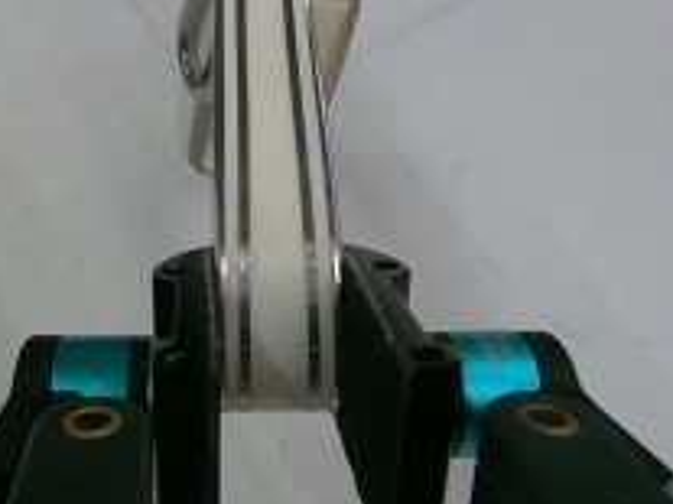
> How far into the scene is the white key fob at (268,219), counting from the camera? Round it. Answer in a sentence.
From the lens, the white key fob at (268,219) is about 3 inches away.
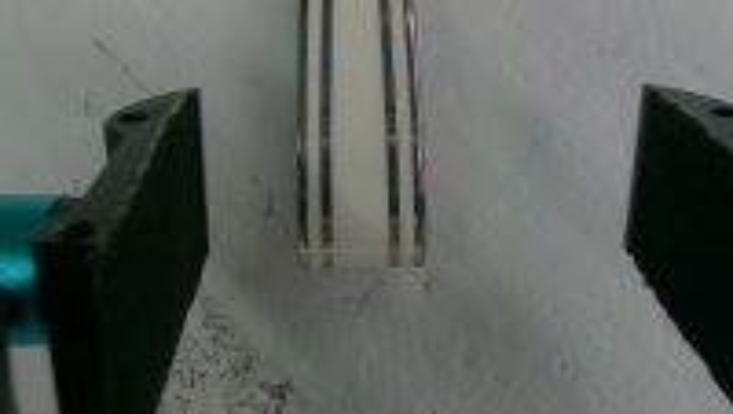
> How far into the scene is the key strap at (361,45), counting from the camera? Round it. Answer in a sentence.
From the lens, the key strap at (361,45) is about 4 inches away.
